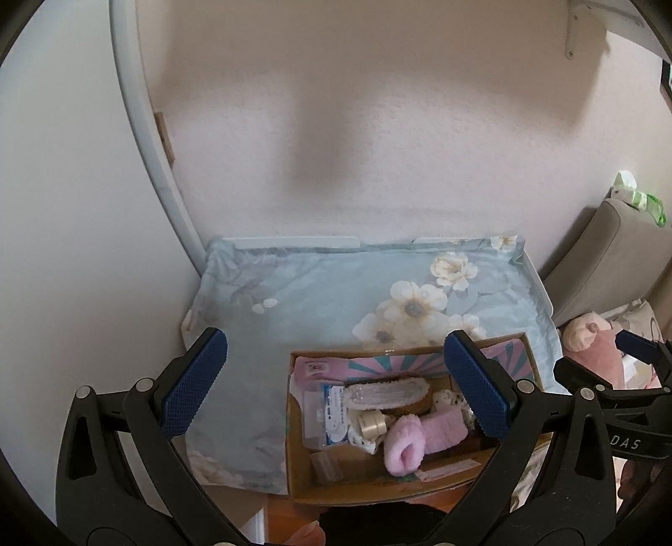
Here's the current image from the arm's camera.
1. If I'm looking through this camera, how far away is point (315, 198)?
about 0.449m
2. Check: point (316, 349) nearer than 1m to camera? (yes/no)
yes
3. In terms of depth, which comes first from the camera: point (316, 317) or point (343, 372)?
point (343, 372)
4. the depth at point (359, 318)?
about 0.436m
5. what is distance between point (359, 318) and point (316, 349)
about 0.094m
